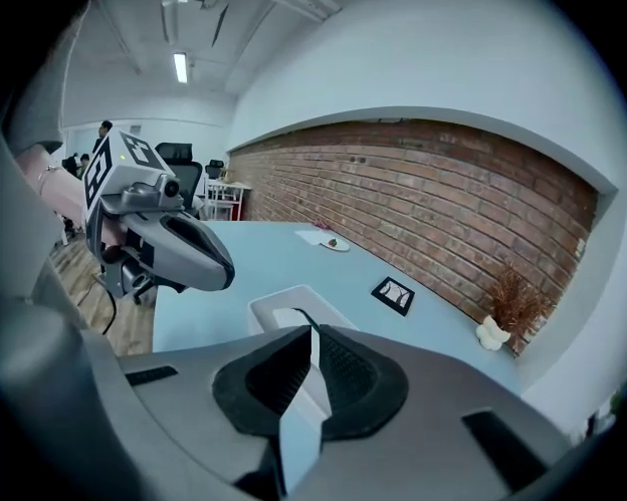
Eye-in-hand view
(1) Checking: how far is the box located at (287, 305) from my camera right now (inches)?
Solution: Close to 9.1 in.
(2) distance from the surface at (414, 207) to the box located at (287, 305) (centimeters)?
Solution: 64.4 cm
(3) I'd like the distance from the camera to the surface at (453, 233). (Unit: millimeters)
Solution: I'd estimate 460 mm.
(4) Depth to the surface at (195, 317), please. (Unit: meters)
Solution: Roughly 0.218 m.
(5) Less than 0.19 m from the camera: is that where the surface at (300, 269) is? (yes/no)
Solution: no
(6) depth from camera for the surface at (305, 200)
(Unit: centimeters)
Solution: Depth: 112.2 cm.
